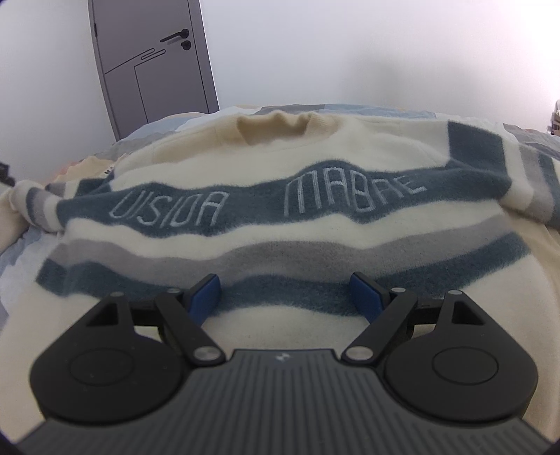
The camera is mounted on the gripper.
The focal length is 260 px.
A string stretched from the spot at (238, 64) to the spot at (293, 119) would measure 86.5 cm.
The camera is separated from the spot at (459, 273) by 13.8 cm.
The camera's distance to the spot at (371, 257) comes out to 15.8 cm.
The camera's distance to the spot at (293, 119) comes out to 39.0 cm.
